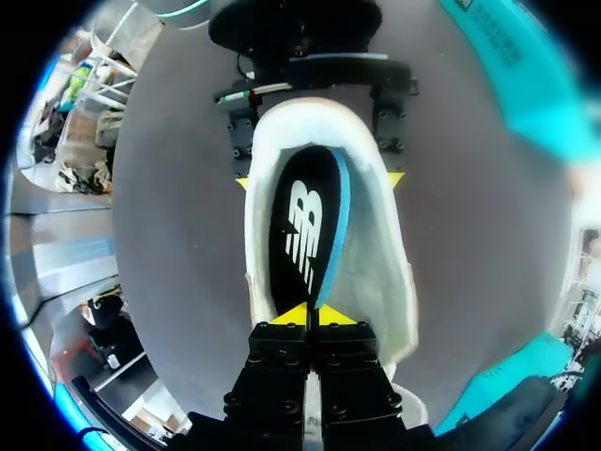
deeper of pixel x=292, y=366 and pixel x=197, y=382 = pixel x=197, y=382
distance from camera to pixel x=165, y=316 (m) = 0.217
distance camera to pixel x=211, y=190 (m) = 0.190
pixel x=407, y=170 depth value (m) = 0.171
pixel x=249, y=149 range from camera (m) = 0.126
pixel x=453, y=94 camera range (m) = 0.152
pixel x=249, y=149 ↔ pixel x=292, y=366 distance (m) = 0.132
